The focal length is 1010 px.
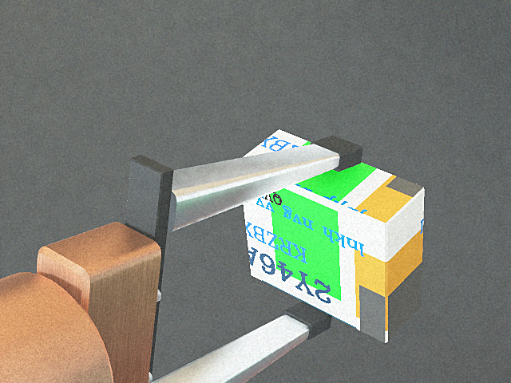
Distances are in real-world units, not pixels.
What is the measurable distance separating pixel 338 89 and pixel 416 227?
48.66 inches

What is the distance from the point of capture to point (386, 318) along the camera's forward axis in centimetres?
43.4

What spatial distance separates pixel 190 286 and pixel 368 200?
1.154 m

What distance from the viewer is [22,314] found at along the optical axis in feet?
0.984

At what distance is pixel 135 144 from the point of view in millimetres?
1599

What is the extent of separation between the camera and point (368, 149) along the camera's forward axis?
1.624 meters

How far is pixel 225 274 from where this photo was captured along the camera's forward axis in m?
1.558

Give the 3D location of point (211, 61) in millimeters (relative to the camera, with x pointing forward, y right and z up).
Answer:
(1642, -71, 213)

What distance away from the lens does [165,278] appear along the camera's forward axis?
5.084 ft

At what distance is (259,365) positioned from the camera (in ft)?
1.393

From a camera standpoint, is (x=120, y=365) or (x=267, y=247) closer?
(x=120, y=365)

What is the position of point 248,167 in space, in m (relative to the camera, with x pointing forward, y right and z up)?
(0.379, -0.003, 0.009)

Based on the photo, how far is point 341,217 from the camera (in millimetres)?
417

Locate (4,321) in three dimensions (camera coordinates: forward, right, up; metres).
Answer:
(0.295, -0.074, -0.038)

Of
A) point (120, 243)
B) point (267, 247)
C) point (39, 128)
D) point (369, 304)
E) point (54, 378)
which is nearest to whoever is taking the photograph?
point (54, 378)

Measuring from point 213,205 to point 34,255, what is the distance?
123.5cm

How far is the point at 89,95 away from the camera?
1613mm

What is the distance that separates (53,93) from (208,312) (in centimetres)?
42.9

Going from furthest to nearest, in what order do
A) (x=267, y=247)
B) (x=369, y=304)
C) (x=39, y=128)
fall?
(x=39, y=128) > (x=267, y=247) > (x=369, y=304)

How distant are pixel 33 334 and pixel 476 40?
1484mm

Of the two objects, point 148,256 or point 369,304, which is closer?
point 148,256

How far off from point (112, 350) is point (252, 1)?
138.8 cm

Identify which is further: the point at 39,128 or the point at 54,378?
the point at 39,128
